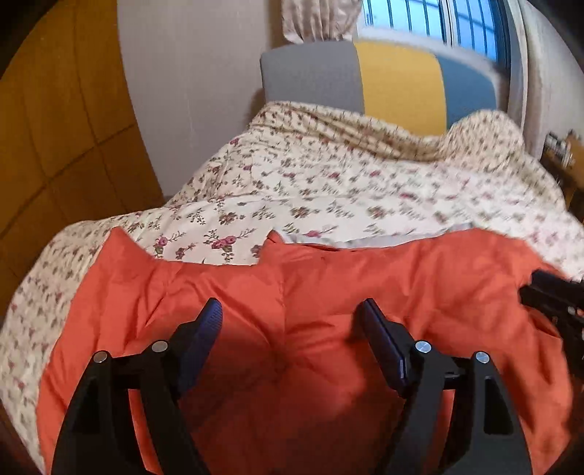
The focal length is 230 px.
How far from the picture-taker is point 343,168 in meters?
0.518

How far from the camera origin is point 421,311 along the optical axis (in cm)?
11.9

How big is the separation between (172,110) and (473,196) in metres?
1.493

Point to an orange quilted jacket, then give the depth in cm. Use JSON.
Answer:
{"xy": [292, 285], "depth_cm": 14.2}

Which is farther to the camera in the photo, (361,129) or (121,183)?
(121,183)

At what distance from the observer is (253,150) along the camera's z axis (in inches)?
21.89

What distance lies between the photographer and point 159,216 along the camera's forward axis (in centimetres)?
33.6

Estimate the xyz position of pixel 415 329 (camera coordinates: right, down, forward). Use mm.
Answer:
(73, 50, 113)

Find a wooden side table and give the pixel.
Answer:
(560, 168)

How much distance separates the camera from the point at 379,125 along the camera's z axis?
2.265ft

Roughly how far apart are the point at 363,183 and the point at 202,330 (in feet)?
1.495

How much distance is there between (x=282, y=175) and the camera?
0.496m

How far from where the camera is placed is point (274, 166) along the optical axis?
0.518 metres

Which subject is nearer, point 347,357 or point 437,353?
point 437,353

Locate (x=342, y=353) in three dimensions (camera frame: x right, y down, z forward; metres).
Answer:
(0.027, 0.058, 0.109)

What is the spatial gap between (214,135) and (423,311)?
4.538ft

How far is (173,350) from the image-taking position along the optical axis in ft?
0.228

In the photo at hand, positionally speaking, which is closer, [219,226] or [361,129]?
[219,226]

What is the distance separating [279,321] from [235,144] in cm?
62.2
